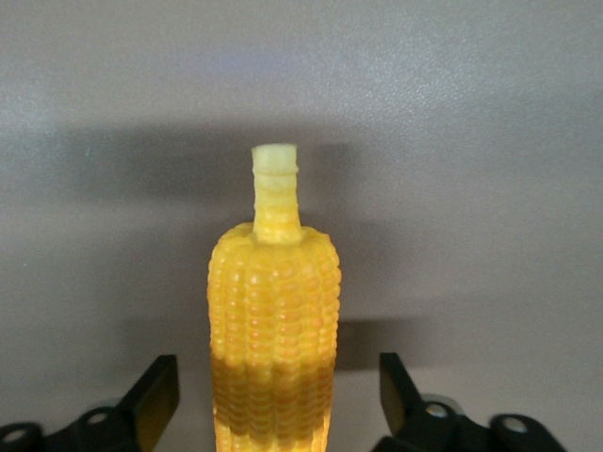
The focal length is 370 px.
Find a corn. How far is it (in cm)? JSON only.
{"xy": [274, 312], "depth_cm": 12.1}
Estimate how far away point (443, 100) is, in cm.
14.1
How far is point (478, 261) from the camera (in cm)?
15.9
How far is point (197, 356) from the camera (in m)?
0.172
